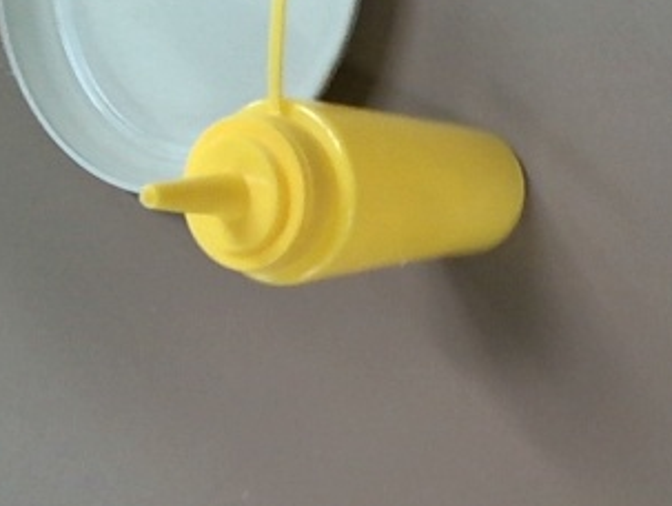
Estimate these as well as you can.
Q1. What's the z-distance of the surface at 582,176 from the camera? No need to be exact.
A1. 0.32 meters

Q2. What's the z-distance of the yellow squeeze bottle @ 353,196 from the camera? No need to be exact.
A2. 0.22 meters

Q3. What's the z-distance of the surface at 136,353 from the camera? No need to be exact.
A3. 0.43 meters

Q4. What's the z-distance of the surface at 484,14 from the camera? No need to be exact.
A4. 0.33 meters

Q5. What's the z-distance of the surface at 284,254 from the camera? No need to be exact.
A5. 0.21 meters

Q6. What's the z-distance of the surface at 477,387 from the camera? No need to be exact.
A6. 0.34 meters

